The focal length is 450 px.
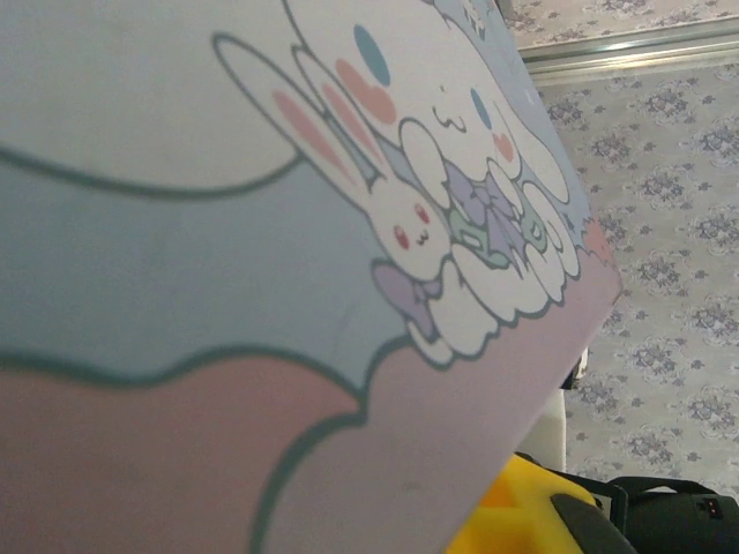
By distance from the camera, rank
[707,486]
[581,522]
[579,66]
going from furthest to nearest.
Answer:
[579,66]
[707,486]
[581,522]

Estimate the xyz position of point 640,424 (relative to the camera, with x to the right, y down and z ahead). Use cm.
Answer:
(34.9, 19.3, 59.0)

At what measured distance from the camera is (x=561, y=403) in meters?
0.20

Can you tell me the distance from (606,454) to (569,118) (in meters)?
0.48

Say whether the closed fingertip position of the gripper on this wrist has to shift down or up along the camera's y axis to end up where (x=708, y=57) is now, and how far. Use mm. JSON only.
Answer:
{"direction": "up", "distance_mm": 326}

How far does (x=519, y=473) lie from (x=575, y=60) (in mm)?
727

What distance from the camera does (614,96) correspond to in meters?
0.64

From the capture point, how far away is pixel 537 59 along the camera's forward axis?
66.8 cm

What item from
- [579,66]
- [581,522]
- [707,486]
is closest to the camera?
[581,522]

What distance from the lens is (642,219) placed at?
0.61 metres

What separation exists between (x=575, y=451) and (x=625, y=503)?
0.50 m

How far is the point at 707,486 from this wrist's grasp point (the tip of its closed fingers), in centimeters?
65.7

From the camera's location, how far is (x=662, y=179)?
0.61 metres

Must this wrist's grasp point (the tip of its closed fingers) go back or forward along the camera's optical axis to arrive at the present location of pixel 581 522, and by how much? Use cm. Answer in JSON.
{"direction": "back", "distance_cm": 3.7}

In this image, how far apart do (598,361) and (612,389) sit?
40 millimetres

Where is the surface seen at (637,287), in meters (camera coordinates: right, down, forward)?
(0.354, 0.014, 0.607)

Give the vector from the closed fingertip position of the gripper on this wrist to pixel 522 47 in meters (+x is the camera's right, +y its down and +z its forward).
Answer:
(0.217, -0.375, 0.572)

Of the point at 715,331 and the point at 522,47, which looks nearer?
the point at 715,331

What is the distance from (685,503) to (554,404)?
8.7cm

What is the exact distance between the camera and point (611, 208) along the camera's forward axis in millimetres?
629

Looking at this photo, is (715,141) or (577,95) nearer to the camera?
(715,141)

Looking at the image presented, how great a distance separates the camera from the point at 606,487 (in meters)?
0.18

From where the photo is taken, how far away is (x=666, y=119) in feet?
2.00

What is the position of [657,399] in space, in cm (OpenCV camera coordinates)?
(36.9, 16.0, 58.5)

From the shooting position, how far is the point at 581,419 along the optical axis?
2.029ft

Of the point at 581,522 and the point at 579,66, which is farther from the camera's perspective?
the point at 579,66

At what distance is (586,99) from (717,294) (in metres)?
0.32
